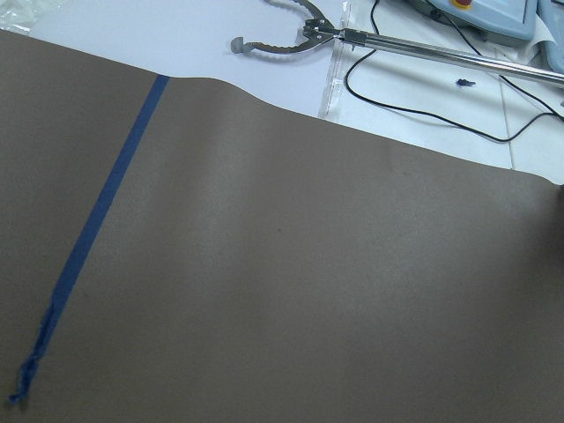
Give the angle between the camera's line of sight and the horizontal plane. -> 58 degrees
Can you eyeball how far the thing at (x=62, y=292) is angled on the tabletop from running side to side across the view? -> 80 degrees
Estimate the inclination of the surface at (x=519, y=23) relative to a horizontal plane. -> 7 degrees
